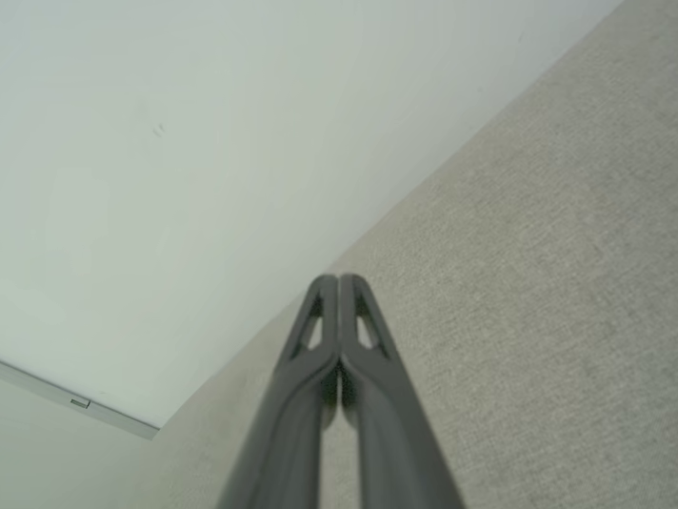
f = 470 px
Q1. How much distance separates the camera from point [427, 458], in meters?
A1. 0.062

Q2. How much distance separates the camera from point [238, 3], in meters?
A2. 0.536

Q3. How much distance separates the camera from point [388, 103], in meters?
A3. 0.591

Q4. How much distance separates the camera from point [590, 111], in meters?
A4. 0.310

